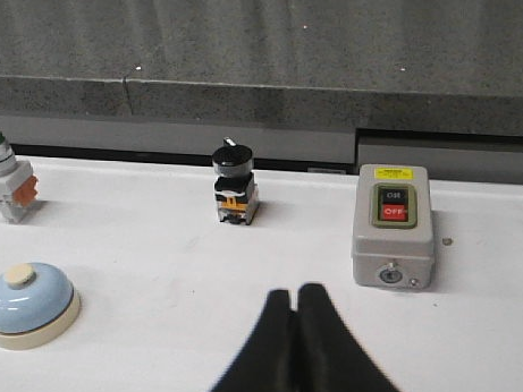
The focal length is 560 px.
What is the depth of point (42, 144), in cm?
60.9
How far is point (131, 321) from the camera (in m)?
0.407
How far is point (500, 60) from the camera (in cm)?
53.7
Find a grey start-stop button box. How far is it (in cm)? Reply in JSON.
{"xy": [391, 252], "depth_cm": 40.0}
